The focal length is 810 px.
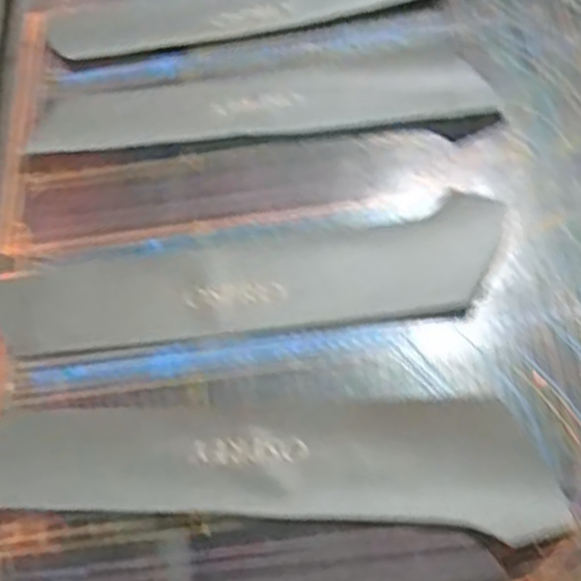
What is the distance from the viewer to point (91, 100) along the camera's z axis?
2.737 ft

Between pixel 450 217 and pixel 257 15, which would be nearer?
pixel 450 217

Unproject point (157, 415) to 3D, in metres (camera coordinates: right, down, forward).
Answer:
(-0.106, 0.100, 0.656)

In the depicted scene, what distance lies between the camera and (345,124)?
775 millimetres

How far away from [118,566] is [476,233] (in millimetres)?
396

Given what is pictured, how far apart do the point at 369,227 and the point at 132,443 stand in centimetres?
27.4

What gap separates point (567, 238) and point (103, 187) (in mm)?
431

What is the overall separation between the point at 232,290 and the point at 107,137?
0.219 m

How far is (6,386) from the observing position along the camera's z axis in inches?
26.84

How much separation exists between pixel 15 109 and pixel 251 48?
10.02 inches

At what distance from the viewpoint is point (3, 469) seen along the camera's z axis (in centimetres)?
64.6

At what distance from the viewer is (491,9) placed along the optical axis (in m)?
0.851

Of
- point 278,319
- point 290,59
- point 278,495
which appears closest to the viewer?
point 278,495

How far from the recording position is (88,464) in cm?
63.9

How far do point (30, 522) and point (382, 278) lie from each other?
339mm

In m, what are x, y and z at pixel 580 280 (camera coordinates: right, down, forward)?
(0.247, -0.008, 0.676)

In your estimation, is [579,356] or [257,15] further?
[257,15]

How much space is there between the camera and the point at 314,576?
1.906 feet

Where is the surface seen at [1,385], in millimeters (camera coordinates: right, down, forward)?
(-240, 79, 683)

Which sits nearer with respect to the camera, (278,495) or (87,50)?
(278,495)

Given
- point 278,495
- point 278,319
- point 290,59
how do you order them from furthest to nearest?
point 290,59
point 278,319
point 278,495

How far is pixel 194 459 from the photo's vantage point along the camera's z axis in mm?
632

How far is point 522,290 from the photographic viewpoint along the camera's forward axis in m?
0.670
